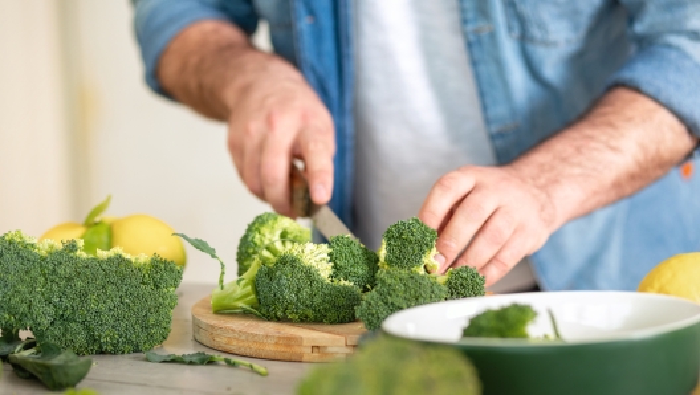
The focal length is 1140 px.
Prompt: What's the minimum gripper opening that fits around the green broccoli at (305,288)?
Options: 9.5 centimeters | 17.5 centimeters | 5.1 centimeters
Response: 9.5 centimeters

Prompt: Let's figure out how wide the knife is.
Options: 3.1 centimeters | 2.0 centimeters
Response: 3.1 centimeters

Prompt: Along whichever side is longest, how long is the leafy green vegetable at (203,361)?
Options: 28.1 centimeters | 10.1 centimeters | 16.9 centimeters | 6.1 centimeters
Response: 10.1 centimeters

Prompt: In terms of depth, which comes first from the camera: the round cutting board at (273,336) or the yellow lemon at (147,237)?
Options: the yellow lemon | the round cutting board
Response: the round cutting board

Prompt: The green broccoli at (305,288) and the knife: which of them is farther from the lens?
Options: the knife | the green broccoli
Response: the knife

